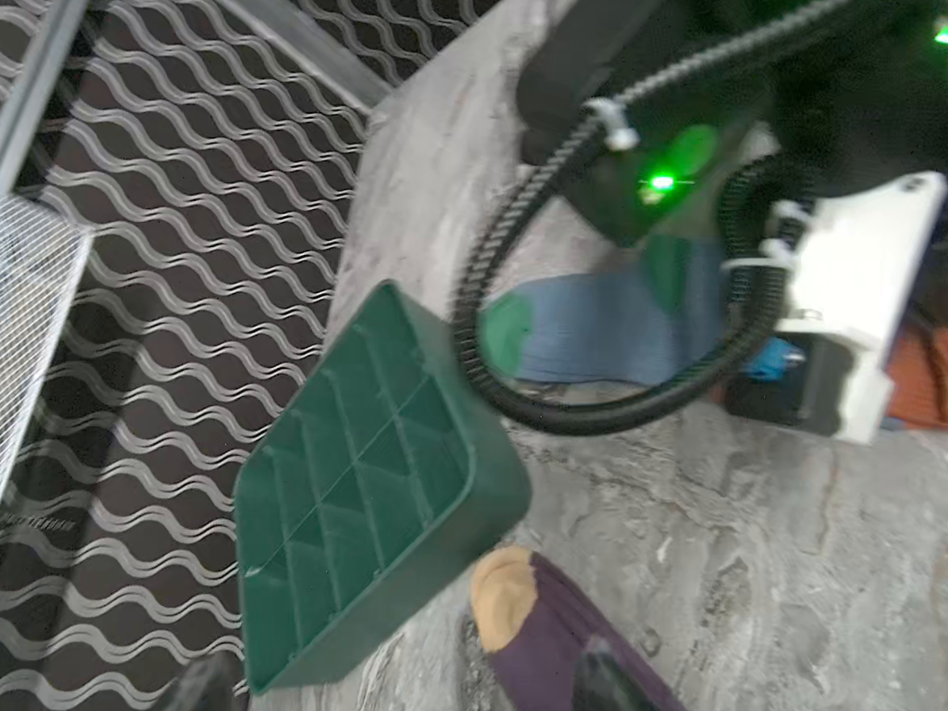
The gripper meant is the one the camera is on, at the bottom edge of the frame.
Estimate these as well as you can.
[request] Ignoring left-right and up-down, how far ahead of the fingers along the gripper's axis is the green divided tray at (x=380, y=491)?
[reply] Roughly 31.6 centimetres
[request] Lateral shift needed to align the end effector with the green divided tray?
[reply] Left by 1.6 centimetres
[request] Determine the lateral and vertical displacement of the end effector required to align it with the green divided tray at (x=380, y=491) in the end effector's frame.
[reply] Left by 1.6 centimetres, down by 19.8 centimetres
